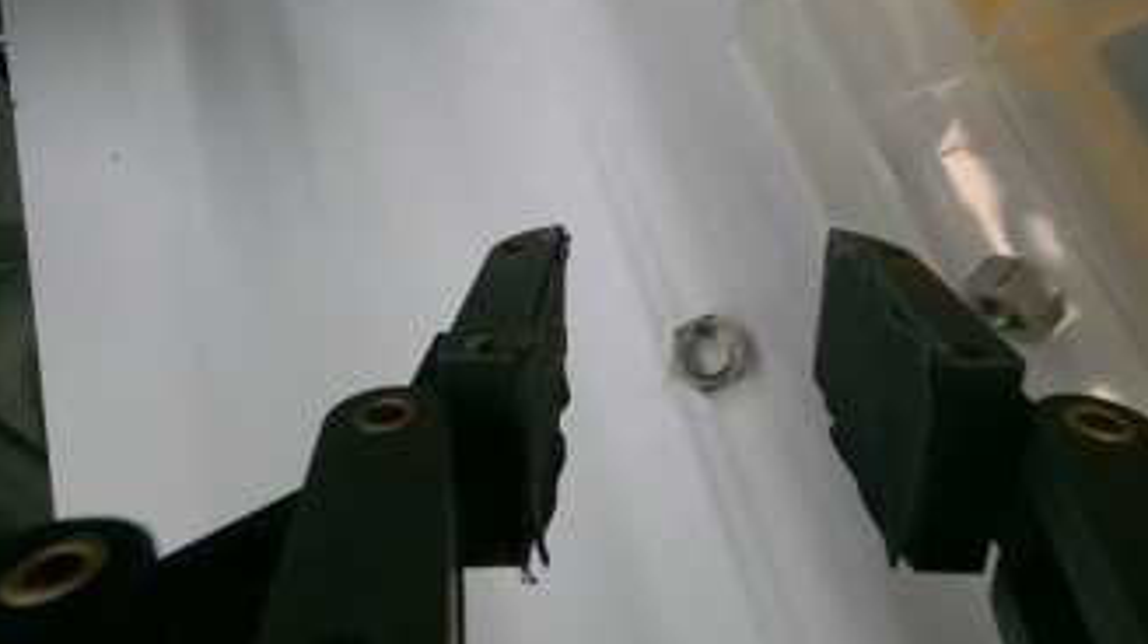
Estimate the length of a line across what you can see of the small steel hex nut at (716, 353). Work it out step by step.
True size ≈ 2.3 cm
Edges: (673, 353), (750, 353)
Size in pixels = 750 - 673 = 77 px
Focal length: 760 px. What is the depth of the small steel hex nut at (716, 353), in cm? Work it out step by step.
Distance from the camera = focal length * true size / size in pixels = 760 * 2.3 / 77 = 22.7 cm
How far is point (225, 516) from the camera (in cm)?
23.2
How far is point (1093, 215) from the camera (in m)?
0.23
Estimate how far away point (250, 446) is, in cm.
23.9
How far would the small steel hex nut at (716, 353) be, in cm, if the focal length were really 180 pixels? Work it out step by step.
Distance from the camera = focal length * true size / size in pixels = 180 * 2.3 / 77 = 5.4 cm
